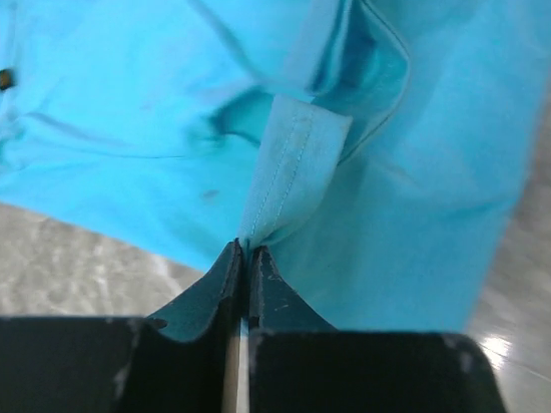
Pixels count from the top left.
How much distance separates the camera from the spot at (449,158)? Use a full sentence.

Along the camera's viewing axis, the spot at (449,158) is 0.228 m out.

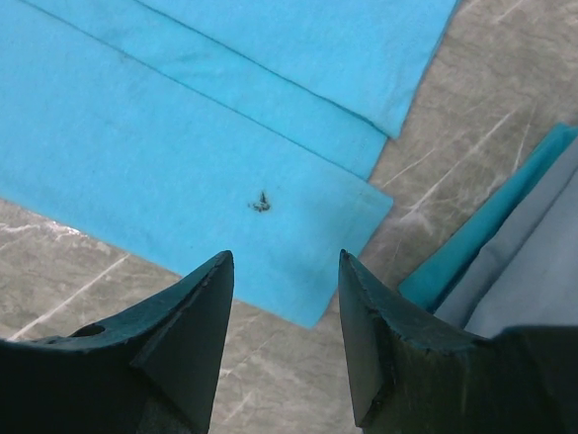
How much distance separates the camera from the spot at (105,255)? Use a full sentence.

Along the camera's viewing axis, the spot at (105,255) is 0.229 m out.

